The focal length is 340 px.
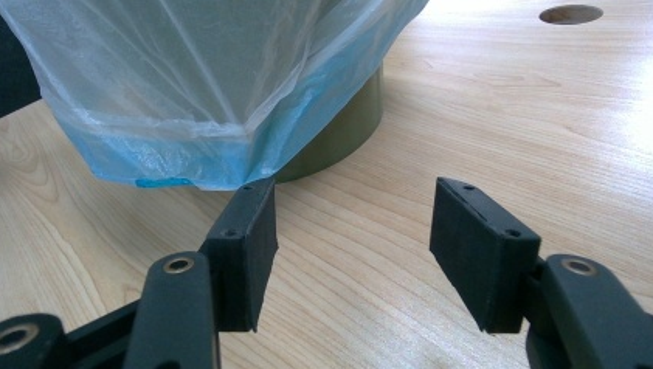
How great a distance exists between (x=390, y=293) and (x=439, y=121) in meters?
0.137

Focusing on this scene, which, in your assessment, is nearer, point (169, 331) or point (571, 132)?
point (169, 331)

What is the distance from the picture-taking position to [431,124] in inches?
9.32

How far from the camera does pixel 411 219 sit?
18.0 centimetres

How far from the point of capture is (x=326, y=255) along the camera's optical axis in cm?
17.4

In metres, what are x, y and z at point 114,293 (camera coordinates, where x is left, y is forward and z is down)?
(0.118, 0.186, 0.061)

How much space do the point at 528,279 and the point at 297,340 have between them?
0.340 ft

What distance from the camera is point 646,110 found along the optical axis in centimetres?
20.2

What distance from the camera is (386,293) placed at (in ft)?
0.498

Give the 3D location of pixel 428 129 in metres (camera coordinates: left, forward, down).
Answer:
(-0.071, 0.233, -0.038)

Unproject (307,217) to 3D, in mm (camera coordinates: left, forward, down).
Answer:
(11, 197, 19)

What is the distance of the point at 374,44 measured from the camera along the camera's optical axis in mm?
161

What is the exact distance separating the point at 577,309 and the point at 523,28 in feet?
1.120

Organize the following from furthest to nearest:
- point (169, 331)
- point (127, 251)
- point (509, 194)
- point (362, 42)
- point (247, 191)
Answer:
point (127, 251) > point (509, 194) > point (362, 42) > point (247, 191) > point (169, 331)

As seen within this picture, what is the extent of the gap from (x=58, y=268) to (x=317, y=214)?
168mm

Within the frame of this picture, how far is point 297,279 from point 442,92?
0.187 metres

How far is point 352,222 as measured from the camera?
187 millimetres

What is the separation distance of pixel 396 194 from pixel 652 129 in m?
0.148

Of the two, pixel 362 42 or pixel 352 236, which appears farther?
pixel 352 236

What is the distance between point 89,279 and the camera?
0.649ft

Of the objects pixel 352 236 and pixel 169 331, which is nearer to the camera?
pixel 169 331

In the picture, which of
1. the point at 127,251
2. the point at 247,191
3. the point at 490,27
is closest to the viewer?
the point at 247,191

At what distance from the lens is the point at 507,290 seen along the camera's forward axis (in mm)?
72
